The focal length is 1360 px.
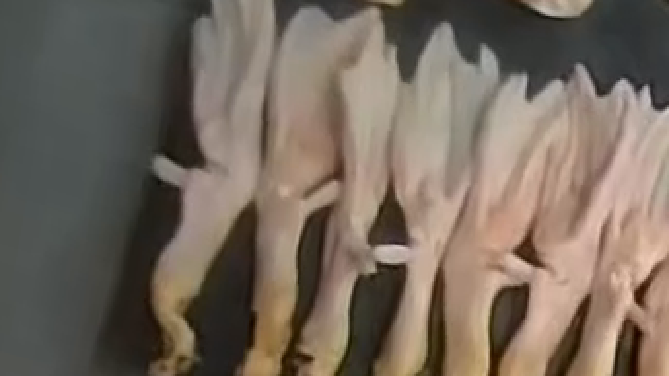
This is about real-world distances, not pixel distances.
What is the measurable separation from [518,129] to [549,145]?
0.015m

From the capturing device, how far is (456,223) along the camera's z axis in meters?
0.569

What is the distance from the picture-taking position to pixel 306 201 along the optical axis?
572mm

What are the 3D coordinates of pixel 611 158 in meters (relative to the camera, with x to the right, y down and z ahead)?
(0.116, -0.012, 0.570)

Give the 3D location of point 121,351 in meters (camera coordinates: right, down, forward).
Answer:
(-0.099, 0.076, 0.636)

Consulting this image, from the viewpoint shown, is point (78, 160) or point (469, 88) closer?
point (469, 88)

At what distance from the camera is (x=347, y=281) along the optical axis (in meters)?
0.570

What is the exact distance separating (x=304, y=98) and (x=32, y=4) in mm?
158

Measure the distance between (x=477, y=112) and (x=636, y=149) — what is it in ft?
0.232

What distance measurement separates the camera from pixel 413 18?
615 mm

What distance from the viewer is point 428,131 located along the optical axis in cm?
58.8

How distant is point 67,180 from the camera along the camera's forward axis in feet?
2.179

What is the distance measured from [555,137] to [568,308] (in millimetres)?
76

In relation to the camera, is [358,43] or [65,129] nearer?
[358,43]

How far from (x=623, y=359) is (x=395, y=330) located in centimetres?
9.3

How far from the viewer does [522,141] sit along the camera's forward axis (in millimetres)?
584

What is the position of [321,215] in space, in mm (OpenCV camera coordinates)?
(-5, 12, 577)

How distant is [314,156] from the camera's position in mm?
577

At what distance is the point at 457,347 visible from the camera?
556 millimetres

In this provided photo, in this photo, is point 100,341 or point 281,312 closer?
point 281,312
